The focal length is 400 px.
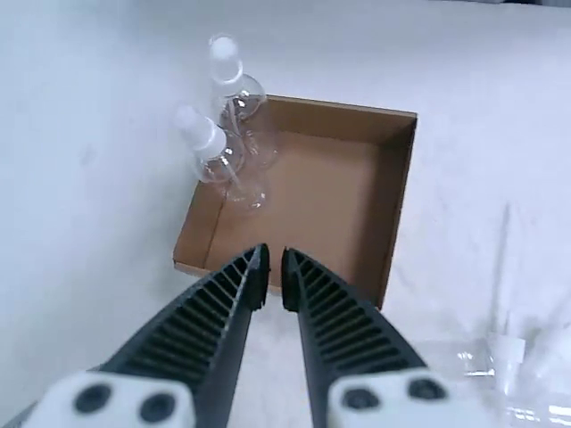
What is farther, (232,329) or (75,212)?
(75,212)

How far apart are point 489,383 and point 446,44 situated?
31.1 cm

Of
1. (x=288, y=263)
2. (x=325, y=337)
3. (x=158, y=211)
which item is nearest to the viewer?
(x=325, y=337)

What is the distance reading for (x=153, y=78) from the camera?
44.6cm

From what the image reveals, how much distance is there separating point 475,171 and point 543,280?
0.335ft

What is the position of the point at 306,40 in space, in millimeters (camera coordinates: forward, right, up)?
(430, 14, 185)

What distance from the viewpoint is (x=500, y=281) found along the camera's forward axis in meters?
0.314

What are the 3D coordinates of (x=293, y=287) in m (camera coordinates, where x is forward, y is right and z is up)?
(0.129, 0.000, -0.024)

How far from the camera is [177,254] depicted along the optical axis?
311mm

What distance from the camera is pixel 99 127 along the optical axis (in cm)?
43.1

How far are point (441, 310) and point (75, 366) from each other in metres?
0.305

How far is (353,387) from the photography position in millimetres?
81

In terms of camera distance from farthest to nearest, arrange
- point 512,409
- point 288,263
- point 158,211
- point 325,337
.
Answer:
point 158,211, point 512,409, point 288,263, point 325,337

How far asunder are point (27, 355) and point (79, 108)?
25.8cm

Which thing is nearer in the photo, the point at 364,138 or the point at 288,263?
the point at 288,263

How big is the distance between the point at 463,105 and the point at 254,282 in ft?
1.049

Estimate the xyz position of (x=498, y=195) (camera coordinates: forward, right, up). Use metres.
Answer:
(0.338, 0.171, 0.015)

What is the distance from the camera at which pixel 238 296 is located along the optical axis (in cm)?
11.6

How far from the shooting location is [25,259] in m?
0.385

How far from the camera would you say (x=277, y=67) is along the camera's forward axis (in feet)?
1.391

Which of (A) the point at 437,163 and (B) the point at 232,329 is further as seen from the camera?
(A) the point at 437,163

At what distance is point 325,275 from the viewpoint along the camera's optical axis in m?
0.124

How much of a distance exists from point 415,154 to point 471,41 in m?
0.137
